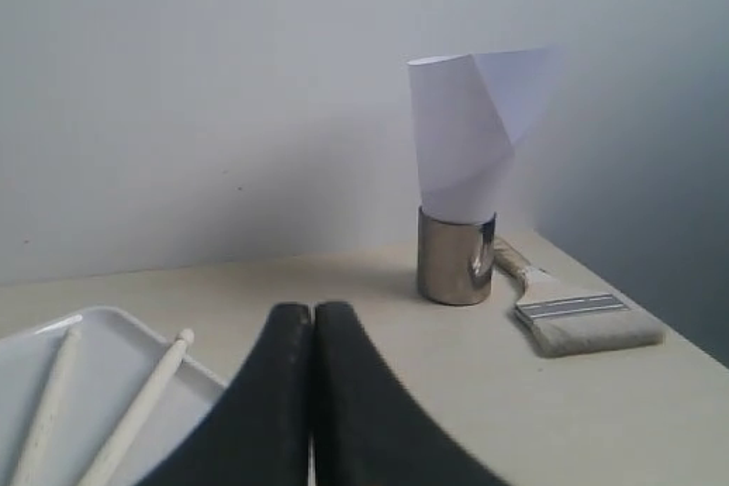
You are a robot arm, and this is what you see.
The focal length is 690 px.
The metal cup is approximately 7 cm in width.
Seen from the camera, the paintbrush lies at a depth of 58 cm.
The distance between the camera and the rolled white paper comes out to 54 cm.
